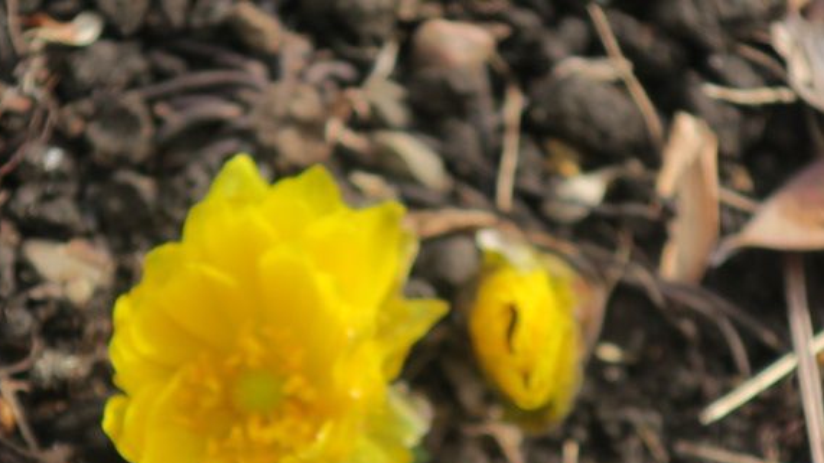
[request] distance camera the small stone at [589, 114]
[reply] 178 millimeters
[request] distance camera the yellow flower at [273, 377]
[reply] 164 millimeters
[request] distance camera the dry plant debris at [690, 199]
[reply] 177 millimeters
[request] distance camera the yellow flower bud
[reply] 164 millimeters
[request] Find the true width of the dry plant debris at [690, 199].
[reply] 6 millimeters
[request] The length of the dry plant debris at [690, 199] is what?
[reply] 16 millimeters
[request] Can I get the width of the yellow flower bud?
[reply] 10 millimeters
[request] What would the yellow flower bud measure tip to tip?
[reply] 17 millimeters
